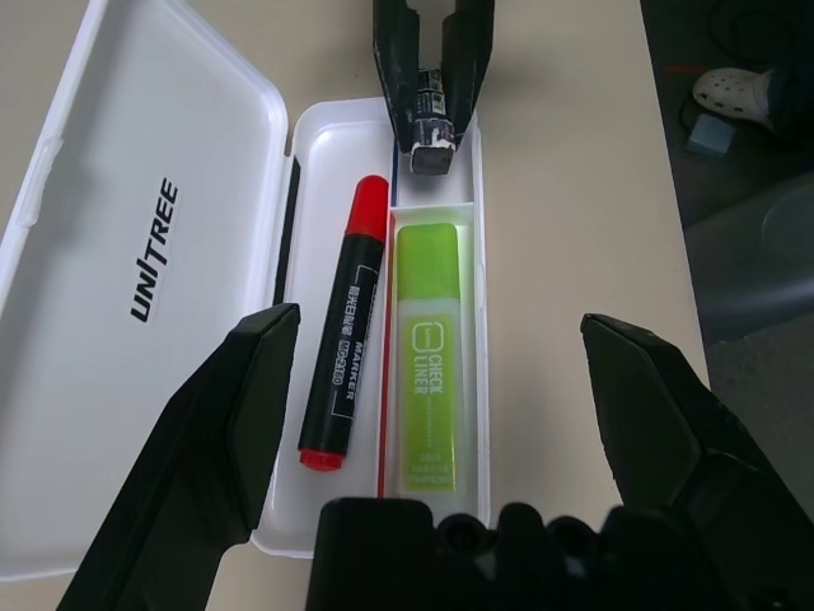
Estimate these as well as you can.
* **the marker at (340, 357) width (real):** 1.7 cm
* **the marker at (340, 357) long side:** 12.6 cm
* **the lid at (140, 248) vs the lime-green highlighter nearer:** the lid
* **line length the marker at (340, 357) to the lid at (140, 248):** 7.9 cm
